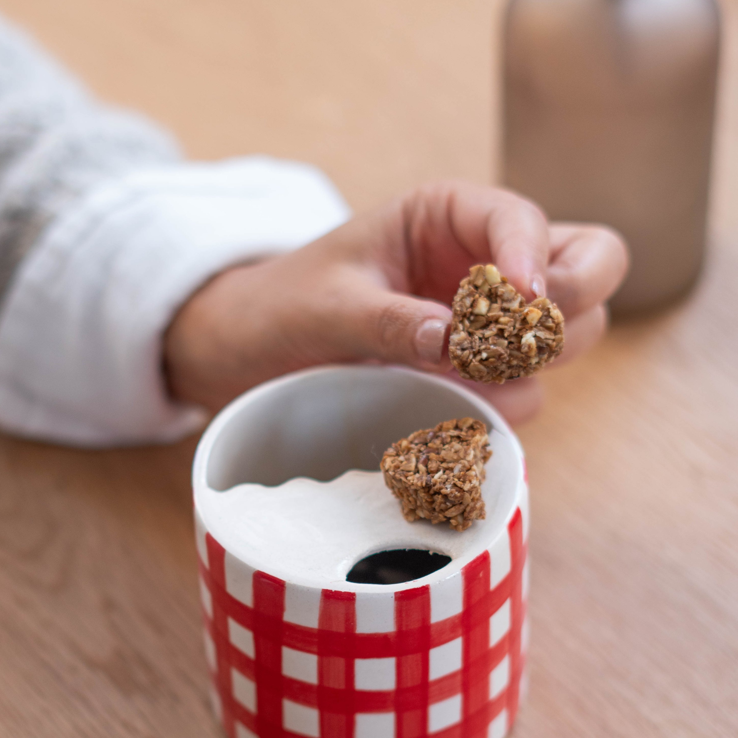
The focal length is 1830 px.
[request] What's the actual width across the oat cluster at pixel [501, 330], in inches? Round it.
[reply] About 1 inch.
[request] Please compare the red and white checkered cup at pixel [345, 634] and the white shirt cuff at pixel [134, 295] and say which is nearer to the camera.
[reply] The red and white checkered cup.
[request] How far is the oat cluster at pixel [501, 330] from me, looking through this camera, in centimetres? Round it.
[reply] About 44 centimetres.
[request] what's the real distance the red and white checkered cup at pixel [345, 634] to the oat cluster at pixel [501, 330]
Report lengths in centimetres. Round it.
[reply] About 8 centimetres.
